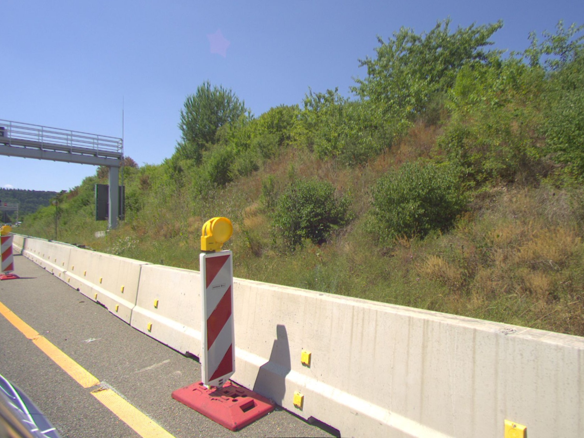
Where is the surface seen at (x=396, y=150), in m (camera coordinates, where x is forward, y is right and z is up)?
(12.71, 3.71, 2.36)

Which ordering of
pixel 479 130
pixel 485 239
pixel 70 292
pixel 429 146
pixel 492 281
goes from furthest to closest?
1. pixel 429 146
2. pixel 479 130
3. pixel 70 292
4. pixel 485 239
5. pixel 492 281

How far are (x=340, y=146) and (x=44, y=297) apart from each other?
36.1ft

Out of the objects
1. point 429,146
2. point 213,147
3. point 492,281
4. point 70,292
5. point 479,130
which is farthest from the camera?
point 213,147

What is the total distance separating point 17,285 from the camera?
999 cm

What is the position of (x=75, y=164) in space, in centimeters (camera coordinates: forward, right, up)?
(2432, -1407, 347)

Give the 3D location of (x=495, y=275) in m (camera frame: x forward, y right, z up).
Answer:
(5.83, 3.34, -0.90)

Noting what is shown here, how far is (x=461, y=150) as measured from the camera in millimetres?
8525

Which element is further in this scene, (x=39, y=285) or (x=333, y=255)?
(x=39, y=285)

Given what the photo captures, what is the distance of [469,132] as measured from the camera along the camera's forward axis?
9.28 meters

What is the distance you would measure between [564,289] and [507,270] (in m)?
0.82

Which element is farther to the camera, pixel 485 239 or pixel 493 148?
pixel 493 148

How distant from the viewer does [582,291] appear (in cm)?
521

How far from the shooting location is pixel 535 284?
552cm

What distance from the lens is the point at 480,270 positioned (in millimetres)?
6503

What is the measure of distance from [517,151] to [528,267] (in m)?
3.83

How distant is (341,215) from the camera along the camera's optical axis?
33.3 ft

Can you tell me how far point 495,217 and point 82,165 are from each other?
25.3 metres

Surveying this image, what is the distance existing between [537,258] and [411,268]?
2.12 metres

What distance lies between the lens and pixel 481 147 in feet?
32.0

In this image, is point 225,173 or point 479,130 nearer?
point 479,130

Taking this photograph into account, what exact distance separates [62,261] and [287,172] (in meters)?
9.49

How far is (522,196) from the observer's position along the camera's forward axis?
798cm
